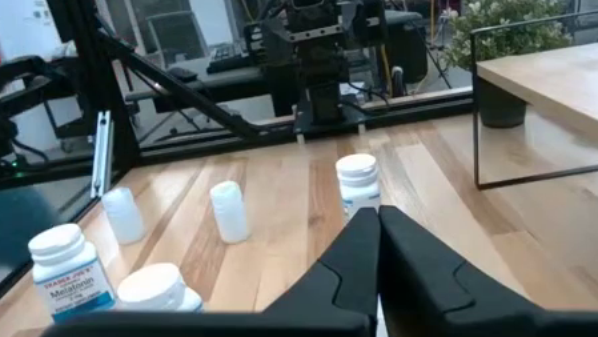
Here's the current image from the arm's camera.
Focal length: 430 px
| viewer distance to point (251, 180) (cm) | 64.5 |
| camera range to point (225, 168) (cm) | 71.0 |
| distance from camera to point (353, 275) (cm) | 6.9 |
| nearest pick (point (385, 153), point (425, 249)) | point (425, 249) |
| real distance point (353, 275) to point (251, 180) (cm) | 58.1 |
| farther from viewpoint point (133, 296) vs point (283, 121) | point (283, 121) |
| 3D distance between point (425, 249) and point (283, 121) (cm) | 78.7 |
